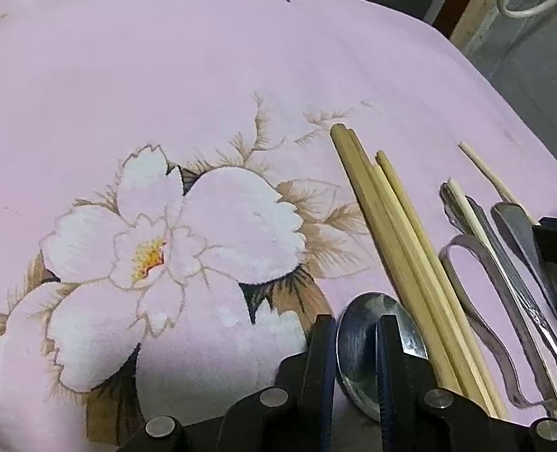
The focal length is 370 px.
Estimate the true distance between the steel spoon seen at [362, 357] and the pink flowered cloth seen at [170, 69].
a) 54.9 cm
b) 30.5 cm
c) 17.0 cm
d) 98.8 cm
c)
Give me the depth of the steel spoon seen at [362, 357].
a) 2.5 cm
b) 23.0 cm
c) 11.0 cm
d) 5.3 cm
c)
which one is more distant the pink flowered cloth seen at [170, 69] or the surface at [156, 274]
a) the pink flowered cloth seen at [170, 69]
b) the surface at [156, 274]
a)
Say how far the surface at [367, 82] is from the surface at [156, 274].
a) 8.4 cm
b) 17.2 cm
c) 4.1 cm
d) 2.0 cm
b)
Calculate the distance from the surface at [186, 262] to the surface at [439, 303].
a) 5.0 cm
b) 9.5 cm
b)
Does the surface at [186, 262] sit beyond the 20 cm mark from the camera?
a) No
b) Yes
a)
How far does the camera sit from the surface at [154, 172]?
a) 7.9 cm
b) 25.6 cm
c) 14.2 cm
c)
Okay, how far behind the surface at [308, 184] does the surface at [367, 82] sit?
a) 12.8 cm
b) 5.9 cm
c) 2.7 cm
b)
